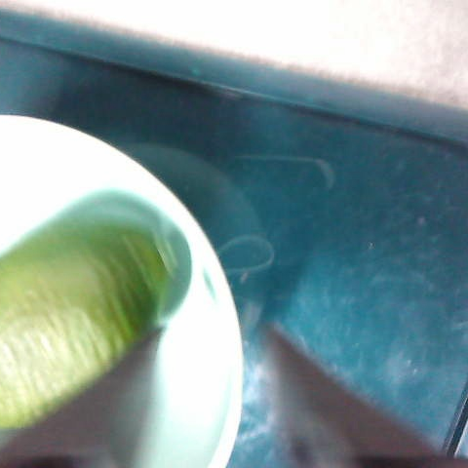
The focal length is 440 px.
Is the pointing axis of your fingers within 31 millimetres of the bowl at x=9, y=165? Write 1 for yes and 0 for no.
0
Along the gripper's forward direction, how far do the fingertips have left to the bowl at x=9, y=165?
Approximately 18 millimetres.
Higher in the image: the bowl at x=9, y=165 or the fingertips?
The bowl at x=9, y=165.
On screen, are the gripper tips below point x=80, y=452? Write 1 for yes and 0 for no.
0.
